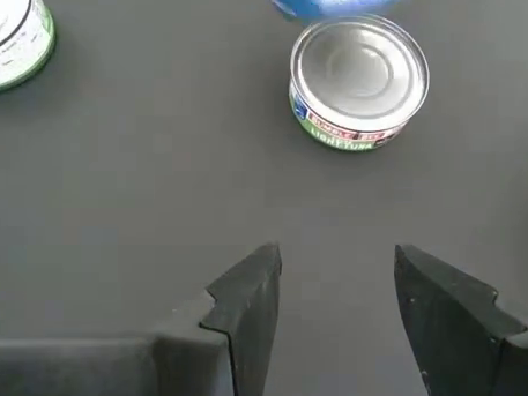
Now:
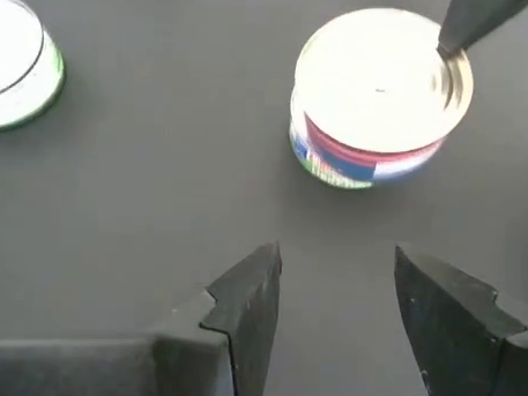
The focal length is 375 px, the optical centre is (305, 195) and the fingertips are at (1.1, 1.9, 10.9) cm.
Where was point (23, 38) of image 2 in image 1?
out of view
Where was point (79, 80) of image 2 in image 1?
[70, 40]
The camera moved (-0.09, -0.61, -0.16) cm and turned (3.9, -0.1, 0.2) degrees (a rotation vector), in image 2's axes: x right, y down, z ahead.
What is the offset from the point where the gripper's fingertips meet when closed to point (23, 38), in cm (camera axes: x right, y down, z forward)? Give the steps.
Match in image 1: out of view, so can't triangulate
Depth ≈ 22.7 cm
Right of the camera ≈ -17.3 cm
Down from the camera ≈ -9.7 cm
From the fingertips = (right, down, depth) − fingertips = (-17.3, -9.7, 22.7) − (1.1, 1.9, 10.9) = (-18.4, -11.6, 11.8) cm
Would the fingertips close on that exact spot? no
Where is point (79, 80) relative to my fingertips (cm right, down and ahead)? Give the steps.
Match in image 1: (70, 40)
Lens distortion: small
With the camera's turn undone = (70, 40) rotated by (-3.9, 0.1, -0.2) degrees = (76, 70)
Shift in y = 70 − 80 = -10 px
Pixels from centre = 70 − 195 = -125 px
Depth = (focal length × move down − pixels from centre × move ahead) / shift = (375 × (-0.61) − (-125) × (-0.16)) / (-10) = (-228.75 − 20) / (-10) = -248.75 / (-10) = 24.9 cm
Right of the camera ≈ -15.2 cm
Down from the camera ≈ -7.8 cm
From the fingertips = (right, down, depth) − fingertips = (-15.2, -7.8, 24.9) − (1.1, 1.9, 10.9) = (-16.3, -9.7, 14.0) cm
Would the fingertips close on that exact spot? no
